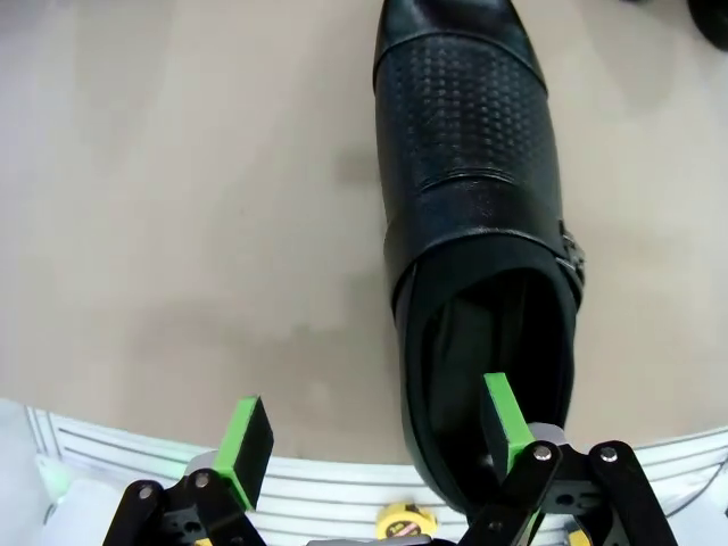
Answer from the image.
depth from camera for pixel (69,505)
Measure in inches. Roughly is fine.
About 14 in
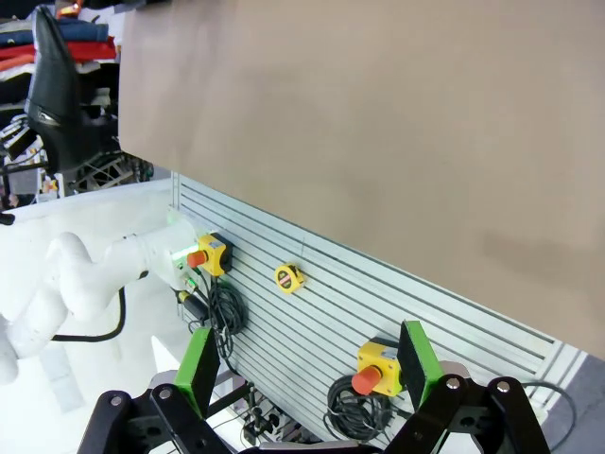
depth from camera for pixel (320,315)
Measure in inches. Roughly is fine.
About 27 in
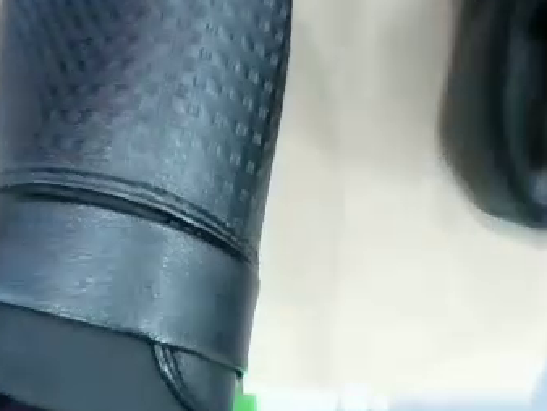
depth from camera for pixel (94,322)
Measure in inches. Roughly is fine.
About 4 in
